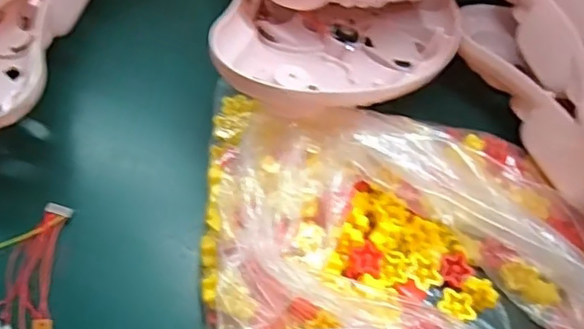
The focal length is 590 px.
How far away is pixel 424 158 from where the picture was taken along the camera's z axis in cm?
44.0

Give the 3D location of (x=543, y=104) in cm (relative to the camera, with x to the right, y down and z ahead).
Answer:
(19.5, -4.6, 49.1)

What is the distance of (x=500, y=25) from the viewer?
579 mm

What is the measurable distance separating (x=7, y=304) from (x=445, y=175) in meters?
0.332

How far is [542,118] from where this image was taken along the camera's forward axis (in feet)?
1.616

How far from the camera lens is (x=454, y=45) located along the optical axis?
50.6cm

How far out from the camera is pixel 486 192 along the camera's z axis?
0.443m

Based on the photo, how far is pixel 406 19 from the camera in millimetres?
573

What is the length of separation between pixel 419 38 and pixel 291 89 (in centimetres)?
17.4

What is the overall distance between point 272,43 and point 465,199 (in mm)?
195

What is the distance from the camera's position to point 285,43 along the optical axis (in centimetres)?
49.8

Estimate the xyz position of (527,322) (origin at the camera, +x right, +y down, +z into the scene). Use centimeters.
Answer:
(17.8, 12.1, 46.2)

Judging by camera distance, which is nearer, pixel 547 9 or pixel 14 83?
pixel 14 83

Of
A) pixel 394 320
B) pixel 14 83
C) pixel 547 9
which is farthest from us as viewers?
pixel 547 9

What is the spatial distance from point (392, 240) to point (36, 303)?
26.7 cm

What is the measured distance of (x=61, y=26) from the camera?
19.45 inches

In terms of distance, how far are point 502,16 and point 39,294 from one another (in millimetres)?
472

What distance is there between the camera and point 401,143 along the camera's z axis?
43.9 centimetres

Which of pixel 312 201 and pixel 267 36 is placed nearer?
pixel 312 201

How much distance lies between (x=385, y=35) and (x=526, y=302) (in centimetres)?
25.8

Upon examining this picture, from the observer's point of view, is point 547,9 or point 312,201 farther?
point 547,9

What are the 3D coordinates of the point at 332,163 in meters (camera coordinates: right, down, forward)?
(0.029, 0.000, 0.443)

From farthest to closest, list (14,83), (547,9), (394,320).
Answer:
1. (547,9)
2. (14,83)
3. (394,320)
